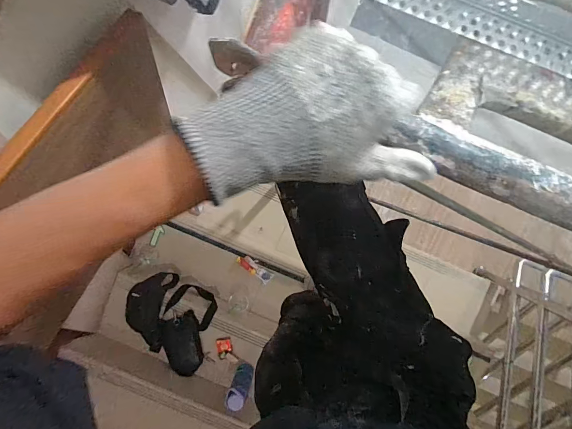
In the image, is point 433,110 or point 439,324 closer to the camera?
point 433,110

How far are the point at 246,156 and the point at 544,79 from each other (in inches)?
9.57

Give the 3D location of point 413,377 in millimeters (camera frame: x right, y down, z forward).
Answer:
(197, 254, 523)

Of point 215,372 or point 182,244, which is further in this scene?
point 182,244

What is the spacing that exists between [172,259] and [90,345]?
1.551ft

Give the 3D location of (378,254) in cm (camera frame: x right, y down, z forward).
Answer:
(14.1, 6.1, 51.6)

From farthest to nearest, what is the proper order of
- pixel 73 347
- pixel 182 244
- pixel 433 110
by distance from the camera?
pixel 182 244, pixel 73 347, pixel 433 110

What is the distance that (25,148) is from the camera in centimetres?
73.5

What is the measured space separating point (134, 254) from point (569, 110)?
160.3 cm

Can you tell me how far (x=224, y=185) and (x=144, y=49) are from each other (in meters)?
1.003

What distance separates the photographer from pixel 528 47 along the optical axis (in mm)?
265

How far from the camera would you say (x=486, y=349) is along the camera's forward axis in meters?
1.689

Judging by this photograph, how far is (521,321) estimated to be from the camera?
165.9 cm

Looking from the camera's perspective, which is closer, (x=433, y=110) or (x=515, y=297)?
(x=433, y=110)

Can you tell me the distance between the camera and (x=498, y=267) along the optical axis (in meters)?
1.874

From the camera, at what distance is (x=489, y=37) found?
266 mm

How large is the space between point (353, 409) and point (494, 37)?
0.483 metres

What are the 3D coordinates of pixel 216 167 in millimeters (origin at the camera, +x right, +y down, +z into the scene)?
(-44, -29, 217)

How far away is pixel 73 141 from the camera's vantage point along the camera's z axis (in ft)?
2.752

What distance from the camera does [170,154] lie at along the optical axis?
224 millimetres

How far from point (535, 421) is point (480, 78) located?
1526 mm

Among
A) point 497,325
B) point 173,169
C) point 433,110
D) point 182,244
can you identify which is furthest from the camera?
point 497,325

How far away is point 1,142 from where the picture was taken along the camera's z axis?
28.55 inches
